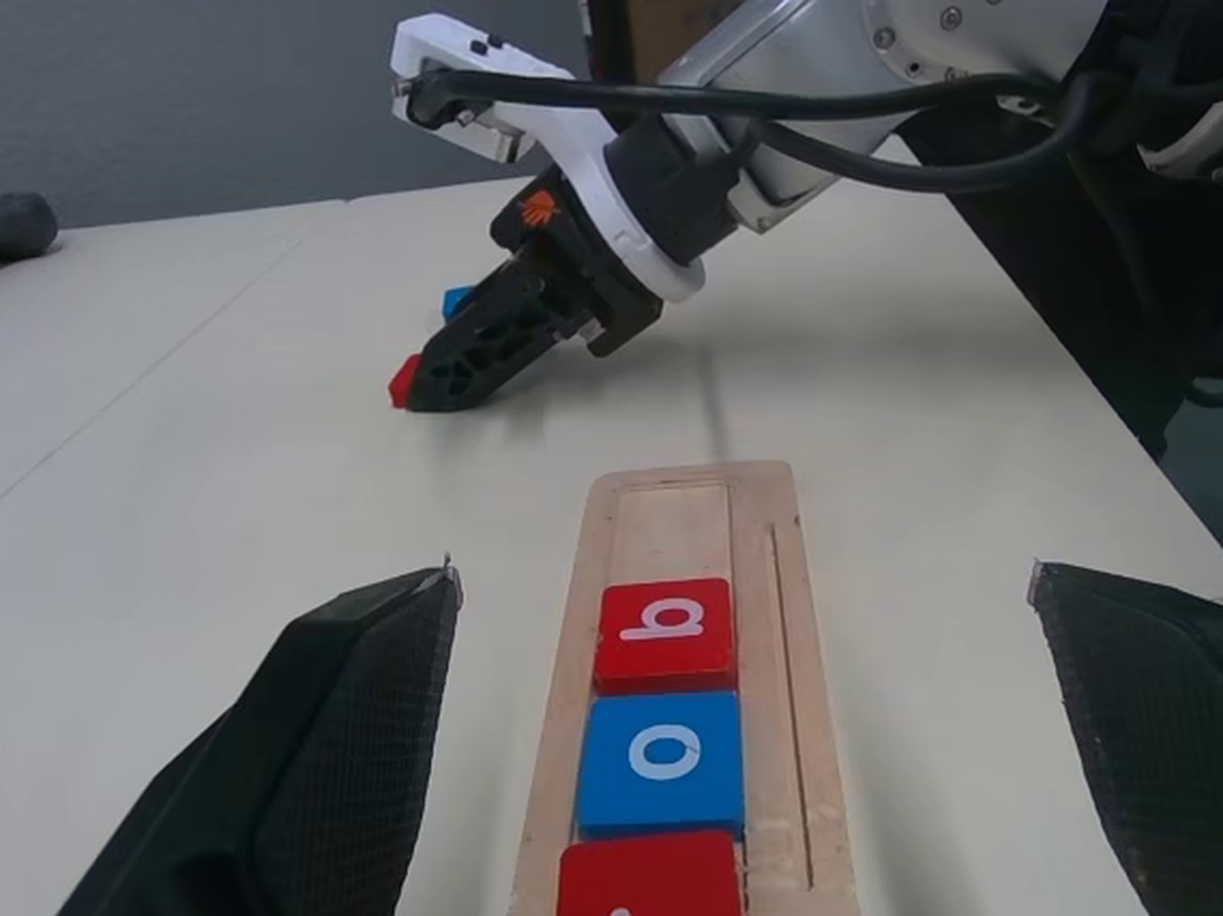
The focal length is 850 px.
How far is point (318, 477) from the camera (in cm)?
28.3
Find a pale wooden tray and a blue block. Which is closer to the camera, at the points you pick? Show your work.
Pale wooden tray: pixel (719, 520), depth ~ 22.8 cm
Blue block: pixel (664, 751), depth ~ 16.0 cm
Depths: 16.0 < 22.8
Closer to the camera: blue block
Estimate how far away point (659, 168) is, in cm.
25.7
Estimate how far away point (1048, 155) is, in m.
0.226
